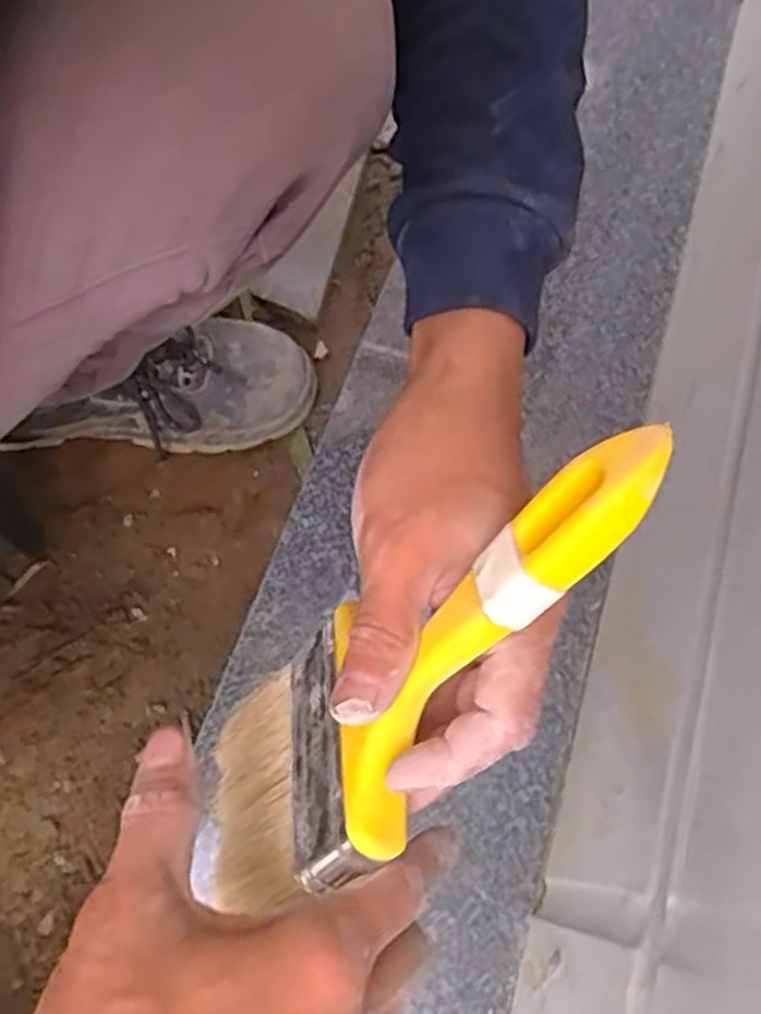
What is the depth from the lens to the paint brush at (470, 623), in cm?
25.7
